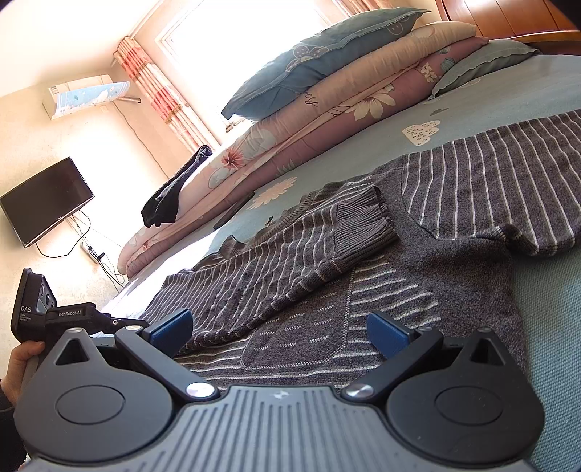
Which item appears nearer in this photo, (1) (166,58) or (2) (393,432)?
(2) (393,432)

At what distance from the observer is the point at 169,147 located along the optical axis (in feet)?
8.42

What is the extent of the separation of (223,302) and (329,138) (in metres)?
0.62

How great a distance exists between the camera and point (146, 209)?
38.34 inches

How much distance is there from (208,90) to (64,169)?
1.57m

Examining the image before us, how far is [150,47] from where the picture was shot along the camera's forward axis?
2.06 m

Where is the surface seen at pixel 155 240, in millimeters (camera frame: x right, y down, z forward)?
(-573, -41, 1151)

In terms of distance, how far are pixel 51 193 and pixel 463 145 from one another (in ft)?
7.28

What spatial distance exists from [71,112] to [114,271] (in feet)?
5.06

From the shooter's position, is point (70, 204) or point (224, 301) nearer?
point (224, 301)

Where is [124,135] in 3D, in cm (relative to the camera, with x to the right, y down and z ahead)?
(-158.5, -114.9, 223.5)

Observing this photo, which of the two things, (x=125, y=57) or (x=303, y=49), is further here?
(x=125, y=57)

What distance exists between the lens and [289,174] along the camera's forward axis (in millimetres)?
771

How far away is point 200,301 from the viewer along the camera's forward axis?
1.187 ft

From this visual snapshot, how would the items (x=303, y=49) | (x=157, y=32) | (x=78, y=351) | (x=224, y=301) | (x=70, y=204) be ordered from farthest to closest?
(x=157, y=32), (x=70, y=204), (x=303, y=49), (x=224, y=301), (x=78, y=351)

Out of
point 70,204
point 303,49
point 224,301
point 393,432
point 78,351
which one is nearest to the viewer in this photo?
point 393,432

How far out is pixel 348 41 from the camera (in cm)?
58.2

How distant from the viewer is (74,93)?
152.6 centimetres

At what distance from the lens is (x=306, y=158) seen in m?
0.80

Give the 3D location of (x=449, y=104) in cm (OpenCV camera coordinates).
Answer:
(33.6, -28.9, 40.7)

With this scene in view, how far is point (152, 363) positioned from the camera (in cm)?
6.7

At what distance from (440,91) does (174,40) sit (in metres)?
2.81

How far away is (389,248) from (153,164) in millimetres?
2780
